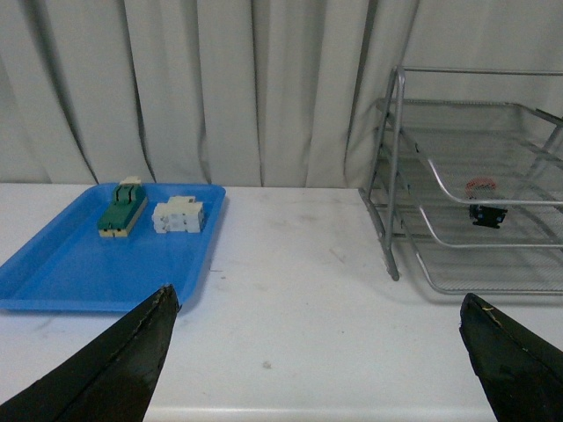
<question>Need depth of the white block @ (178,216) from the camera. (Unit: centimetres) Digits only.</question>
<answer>57</answer>
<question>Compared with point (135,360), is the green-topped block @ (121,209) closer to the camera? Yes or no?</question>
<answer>No</answer>
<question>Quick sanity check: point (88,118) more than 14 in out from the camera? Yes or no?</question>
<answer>Yes</answer>
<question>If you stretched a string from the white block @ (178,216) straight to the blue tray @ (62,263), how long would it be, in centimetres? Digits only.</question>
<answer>18</answer>
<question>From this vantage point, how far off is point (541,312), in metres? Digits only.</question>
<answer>0.45</answer>
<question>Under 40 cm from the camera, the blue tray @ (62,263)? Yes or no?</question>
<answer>No</answer>
